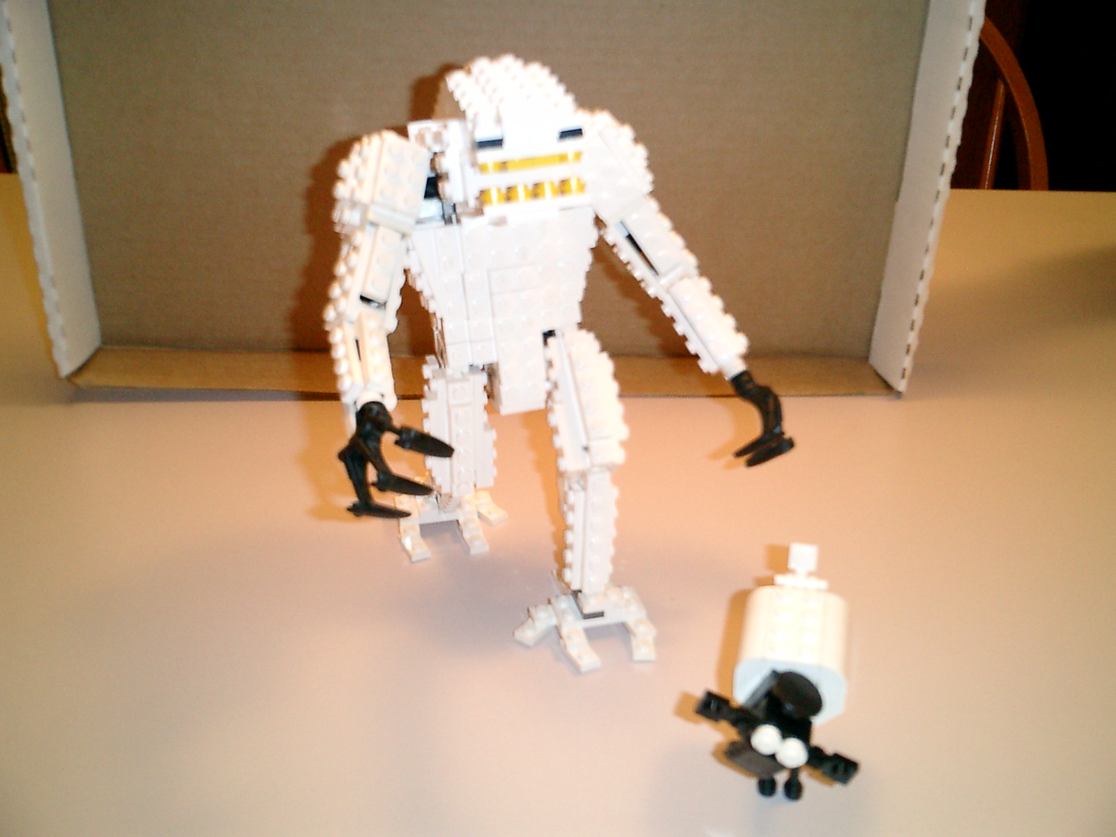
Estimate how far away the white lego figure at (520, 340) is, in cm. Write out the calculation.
Opposite edges: (532, 61), (532, 646)
Physical size: about 20.0 cm
Size in the image = 646 - 61 = 585 px
Focal length: about 1160 px
Depth = focal length * physical size / size in the image = 1160 * 20.0 / 585 = 39.7 cm
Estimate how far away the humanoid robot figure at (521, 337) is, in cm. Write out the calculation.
Opposite edges: (532, 61), (532, 644)
Physical size: about 19.9 cm
Size in the image = 644 - 61 = 583 px
Depth = focal length * physical size / size in the image = 1160 * 19.9 / 583 = 39.6 cm
